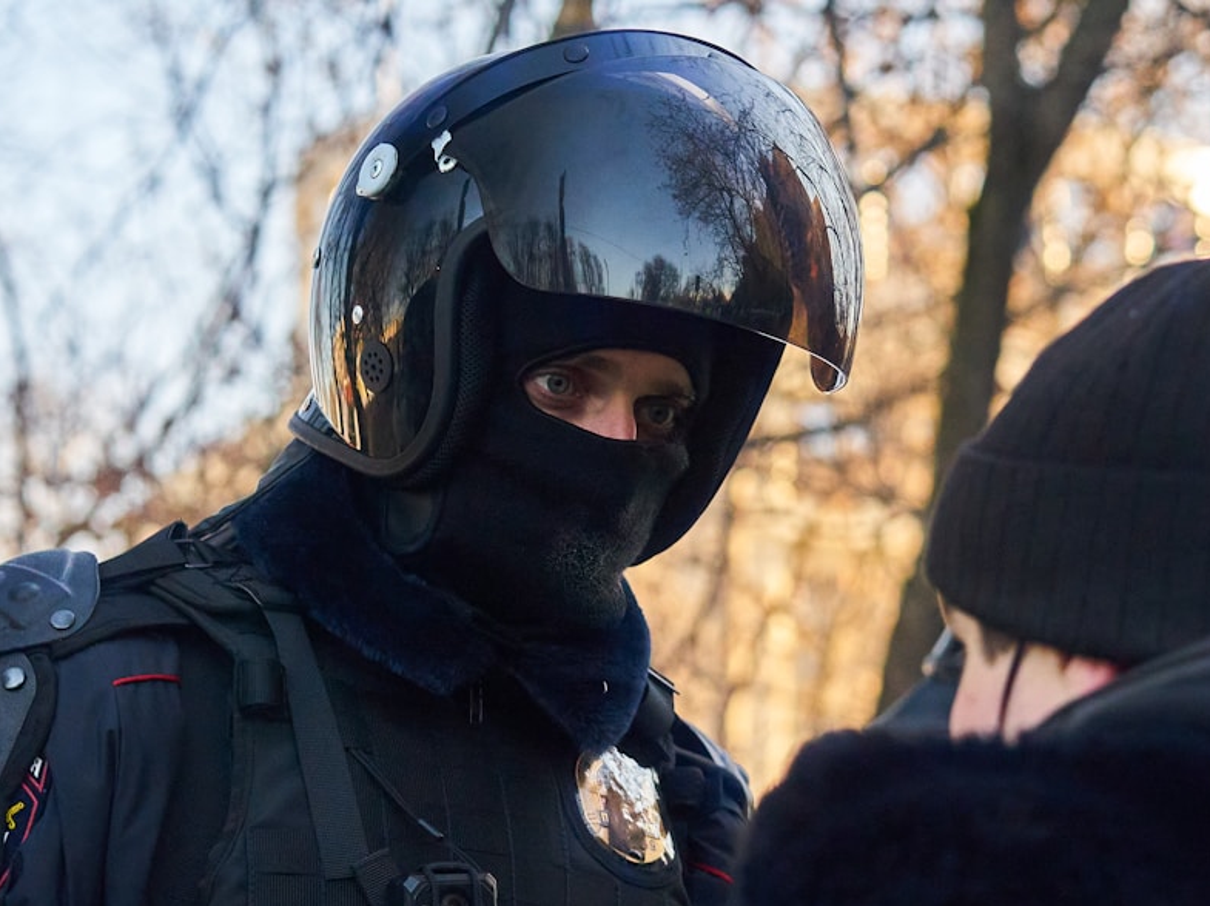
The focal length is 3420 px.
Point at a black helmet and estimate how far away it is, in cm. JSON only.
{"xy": [580, 222], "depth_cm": 195.2}
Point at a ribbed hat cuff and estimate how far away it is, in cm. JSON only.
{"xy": [1159, 549], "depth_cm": 139.1}
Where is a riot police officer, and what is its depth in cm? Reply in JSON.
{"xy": [424, 712], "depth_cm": 190.3}
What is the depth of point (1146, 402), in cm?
139.7
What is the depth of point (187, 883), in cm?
178.1
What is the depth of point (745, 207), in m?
2.007
